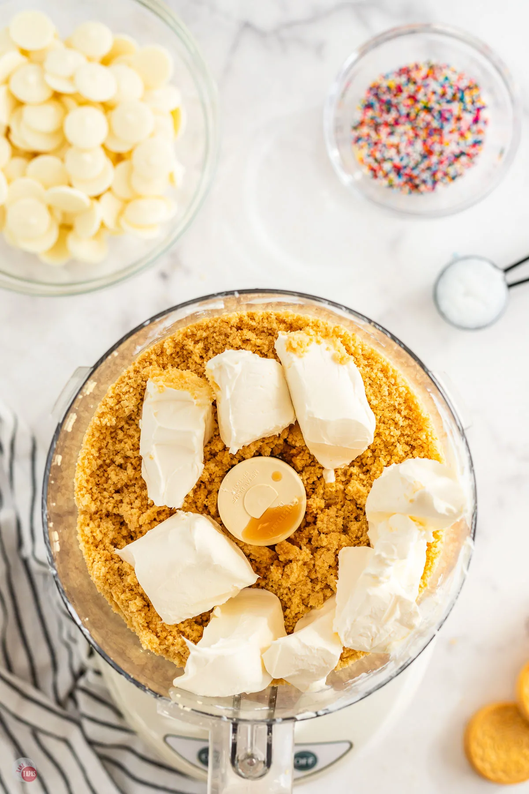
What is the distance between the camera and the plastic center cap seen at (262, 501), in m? Its depth is about 0.438 metres.
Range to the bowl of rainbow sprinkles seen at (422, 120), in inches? The depth is 24.1 inches.
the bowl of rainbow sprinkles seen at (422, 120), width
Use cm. About 11.6 centimetres.
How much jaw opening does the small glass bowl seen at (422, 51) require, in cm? Something like 11.6 centimetres.
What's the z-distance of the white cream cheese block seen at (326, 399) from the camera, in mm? Estimated at 429 millimetres.
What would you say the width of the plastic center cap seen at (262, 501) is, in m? I'd put it at 0.039 metres.
